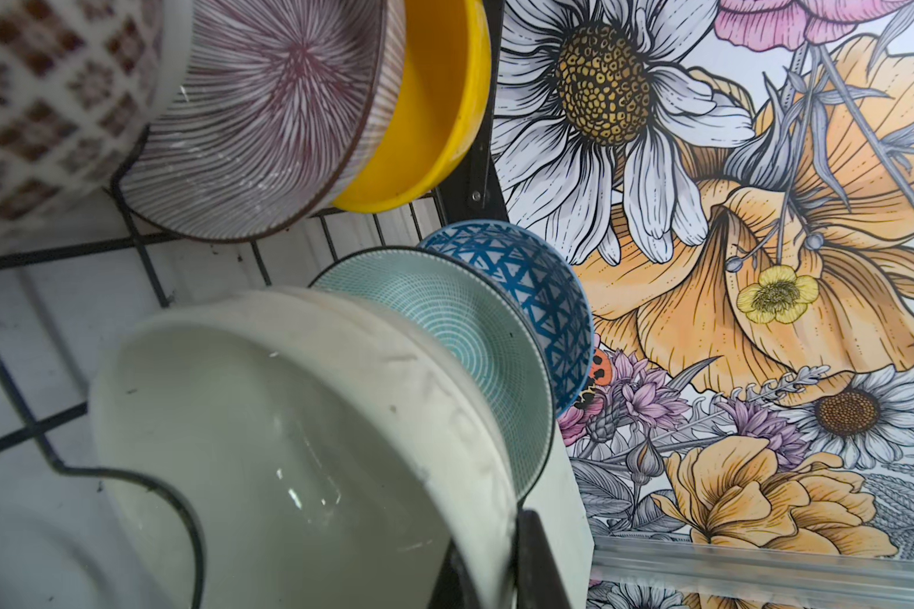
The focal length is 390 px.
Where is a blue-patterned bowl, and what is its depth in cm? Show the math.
Position in the image: (498, 249)
Edge pixels: (465, 221), (588, 369)
Apparent span = √((588 − 465)² + (369 − 221)²) = 192 px
Actual span ≈ 9.9 cm
Depth = focal length × actual span ÷ apparent span = 390 × 9.9 ÷ 192 = 20.1 cm
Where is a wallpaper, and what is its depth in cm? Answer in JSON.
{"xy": [781, 140], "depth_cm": 33.4}
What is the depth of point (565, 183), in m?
0.408
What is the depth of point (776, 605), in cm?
47.3
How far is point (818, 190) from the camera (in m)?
0.340
